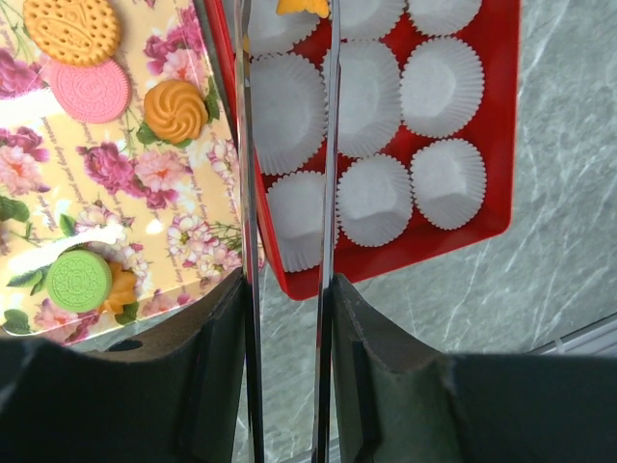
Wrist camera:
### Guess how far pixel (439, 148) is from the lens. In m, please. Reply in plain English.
The range from the camera to pixel (439, 148) is 0.318 metres.

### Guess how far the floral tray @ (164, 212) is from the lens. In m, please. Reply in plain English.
The range from the camera to the floral tray @ (164, 212) is 0.284 metres.

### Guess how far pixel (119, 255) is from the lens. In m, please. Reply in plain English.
The range from the camera to pixel (119, 255) is 0.284 metres.

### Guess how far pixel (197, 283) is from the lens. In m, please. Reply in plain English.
The range from the camera to pixel (197, 283) is 0.311 metres.

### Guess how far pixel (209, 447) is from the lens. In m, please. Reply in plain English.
The range from the camera to pixel (209, 447) is 0.086 metres.

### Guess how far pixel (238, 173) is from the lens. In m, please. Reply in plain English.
The range from the camera to pixel (238, 173) is 0.279 metres.

